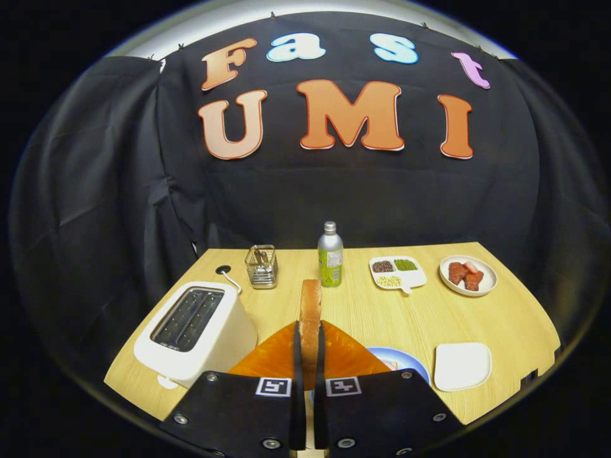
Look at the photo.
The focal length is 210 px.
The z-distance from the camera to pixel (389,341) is 344 millimetres.
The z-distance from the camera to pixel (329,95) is 567 millimetres.
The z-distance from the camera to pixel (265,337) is 382 millimetres.
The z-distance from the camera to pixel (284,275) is 610 millimetres.
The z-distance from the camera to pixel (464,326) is 320 millimetres.
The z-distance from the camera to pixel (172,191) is 811 millimetres.
